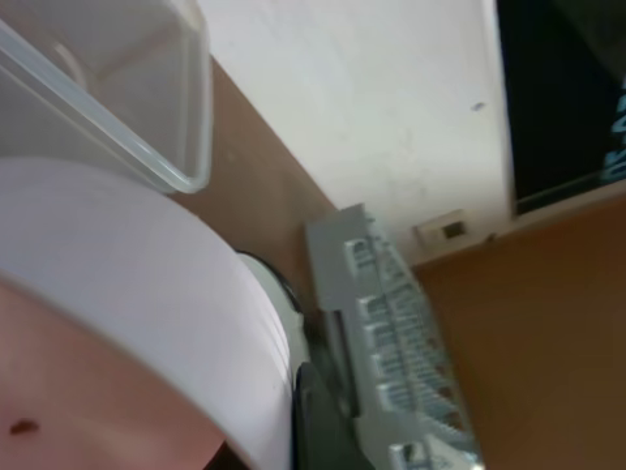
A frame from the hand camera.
Input: How far away does point (312, 283) sit from the point where this was shot? Give it in inches. No need to be exact.
Output: I'd estimate 25 inches.
Input: Verify: point (536, 205) has smaller depth from the camera than point (299, 63). Return a boolean.
Output: False
Input: Is the separation between point (428, 56) and the camera under 42 inches? Return a boolean.
Output: True
Input: Estimate depth: point (475, 103). Give it in inches. No need to be exact.
Output: Somewhere near 30 inches.
Input: Which would the camera see as farther away: point (450, 320) or point (245, 67)?
Output: Point (450, 320) is the farther one.
